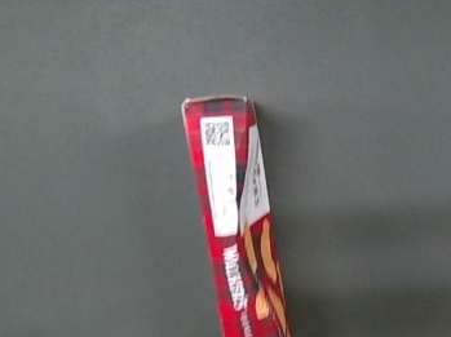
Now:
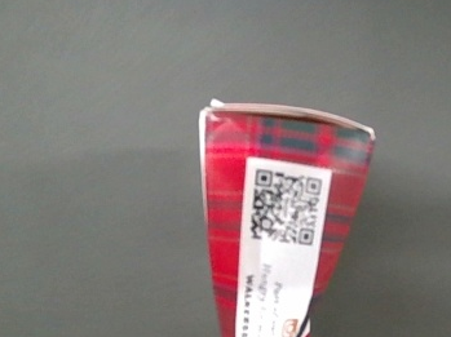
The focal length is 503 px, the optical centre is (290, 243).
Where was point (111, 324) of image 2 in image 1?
hidden
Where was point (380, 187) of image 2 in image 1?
[401, 89]
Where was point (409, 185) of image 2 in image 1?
[423, 84]
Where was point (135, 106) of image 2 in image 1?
[216, 48]
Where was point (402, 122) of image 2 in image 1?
[413, 36]
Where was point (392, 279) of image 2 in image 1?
[418, 159]
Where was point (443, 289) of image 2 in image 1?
out of view
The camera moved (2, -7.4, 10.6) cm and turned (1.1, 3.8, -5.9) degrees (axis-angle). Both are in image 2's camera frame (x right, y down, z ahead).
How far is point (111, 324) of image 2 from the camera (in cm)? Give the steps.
Match in image 1: hidden, so can't triangulate
Estimated depth ≈ 31.1 cm
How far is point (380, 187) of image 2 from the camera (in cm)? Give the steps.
Match in image 1: (401, 89)
Lens distortion: small
Without the rotation = (401, 89) rotated by (-1.1, -3.8, 5.9) degrees = (380, 112)
Parallax in y = 112 - 187 = -75 px
Pixels from centre = 112 - 243 = -131 px
Depth = (focal length * move down - pixels from centre * move ahead) / parallax = (503 * (-7.4) - (-131) * 10.6) / (-75) = (-3722.2 - (-1388.6)) / (-75) = -2333.6 / (-75) = 31.1 cm
